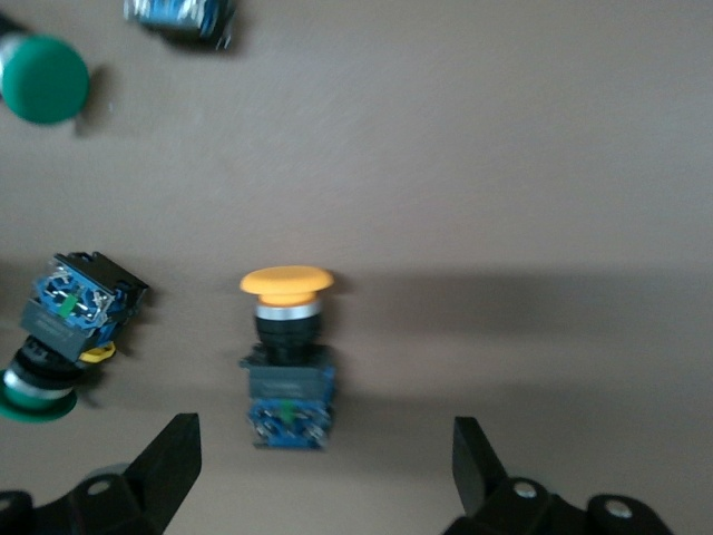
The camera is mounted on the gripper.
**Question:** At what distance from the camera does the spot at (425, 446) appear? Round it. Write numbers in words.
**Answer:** twenty-two centimetres

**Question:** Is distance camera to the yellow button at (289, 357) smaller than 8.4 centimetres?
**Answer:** nope

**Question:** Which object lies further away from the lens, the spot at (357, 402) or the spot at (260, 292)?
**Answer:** the spot at (357, 402)

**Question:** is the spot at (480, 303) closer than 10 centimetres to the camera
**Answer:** nope

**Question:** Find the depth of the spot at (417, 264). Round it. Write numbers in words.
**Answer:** twenty-one centimetres

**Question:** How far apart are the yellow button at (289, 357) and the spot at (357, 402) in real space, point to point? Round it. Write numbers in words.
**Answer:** five centimetres

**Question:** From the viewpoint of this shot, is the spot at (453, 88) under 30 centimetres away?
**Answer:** yep

